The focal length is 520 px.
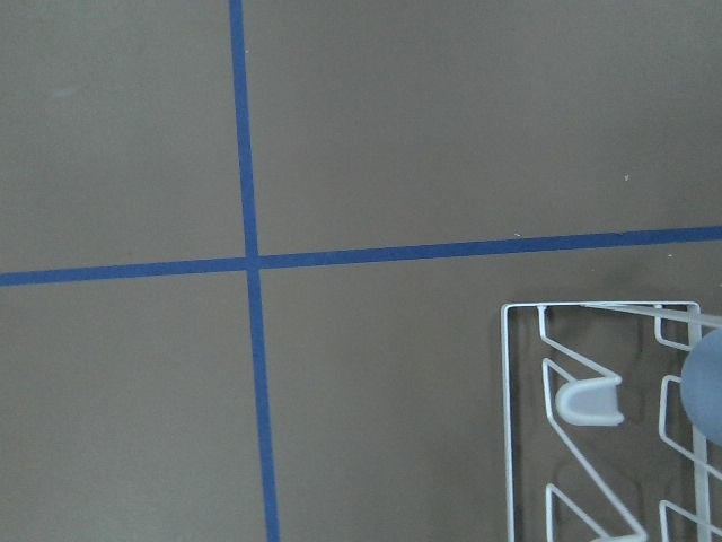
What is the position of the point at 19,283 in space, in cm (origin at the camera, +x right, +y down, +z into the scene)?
(-27.7, 0.9, 42.4)

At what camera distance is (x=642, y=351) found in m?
0.372

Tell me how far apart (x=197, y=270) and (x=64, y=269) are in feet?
0.365

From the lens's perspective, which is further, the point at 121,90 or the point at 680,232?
the point at 121,90

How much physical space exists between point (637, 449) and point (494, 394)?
106 millimetres

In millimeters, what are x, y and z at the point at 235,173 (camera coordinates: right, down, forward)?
(-98, -77, 406)

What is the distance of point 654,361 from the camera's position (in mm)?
371

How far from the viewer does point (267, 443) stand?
0.403 meters

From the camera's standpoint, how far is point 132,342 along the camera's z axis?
0.414m

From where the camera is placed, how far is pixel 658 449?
1.214 feet

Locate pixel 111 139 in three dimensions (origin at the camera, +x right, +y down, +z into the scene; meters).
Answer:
(-0.199, -0.107, 0.417)

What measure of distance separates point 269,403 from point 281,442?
31 millimetres

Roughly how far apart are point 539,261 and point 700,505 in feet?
0.665

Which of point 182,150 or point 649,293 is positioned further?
point 182,150

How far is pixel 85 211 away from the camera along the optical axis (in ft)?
1.372

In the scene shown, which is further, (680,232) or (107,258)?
(107,258)

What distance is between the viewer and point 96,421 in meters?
0.417

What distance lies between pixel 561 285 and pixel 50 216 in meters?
0.402

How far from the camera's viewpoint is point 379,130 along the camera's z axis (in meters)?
0.395

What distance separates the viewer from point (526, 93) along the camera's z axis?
38.4cm

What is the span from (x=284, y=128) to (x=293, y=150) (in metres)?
0.019
